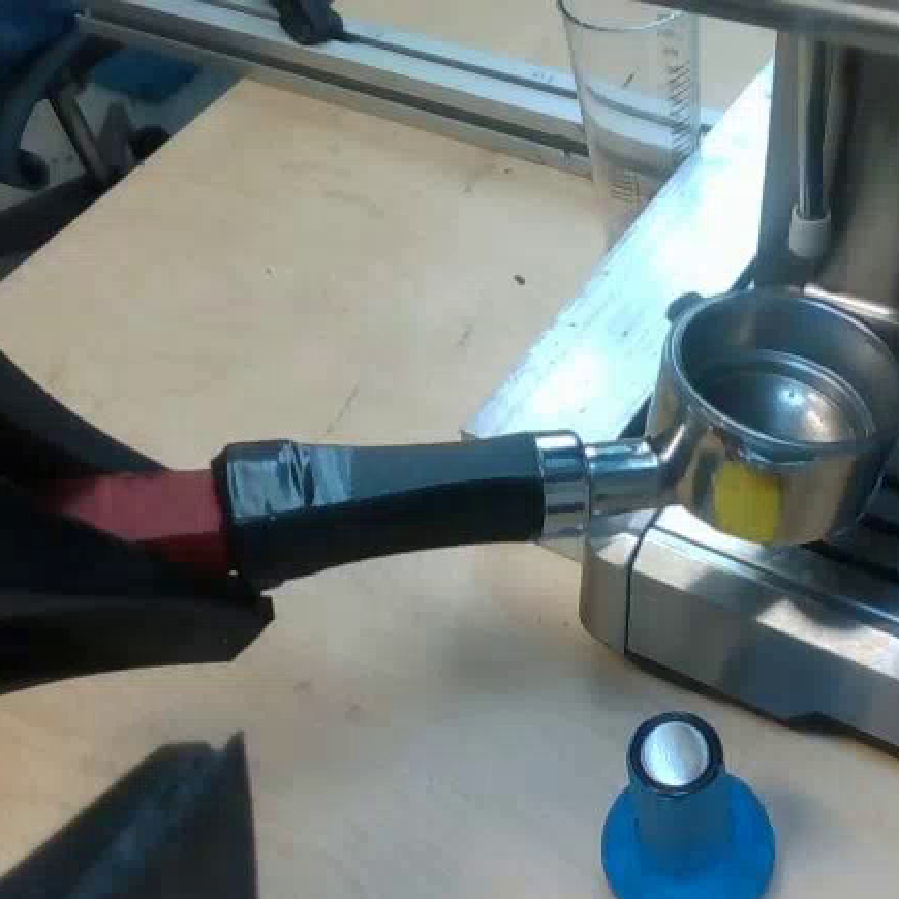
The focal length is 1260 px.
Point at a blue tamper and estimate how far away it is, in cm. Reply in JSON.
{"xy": [687, 827], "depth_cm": 33.0}
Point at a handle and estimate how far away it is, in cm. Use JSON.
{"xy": [393, 497], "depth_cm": 28.1}
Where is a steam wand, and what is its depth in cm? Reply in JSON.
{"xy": [807, 145], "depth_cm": 38.2}
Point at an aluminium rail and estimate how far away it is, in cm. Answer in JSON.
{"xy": [393, 83], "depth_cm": 60.7}
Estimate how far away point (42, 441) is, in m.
0.27
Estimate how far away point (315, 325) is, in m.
0.54
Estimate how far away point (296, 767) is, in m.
0.41
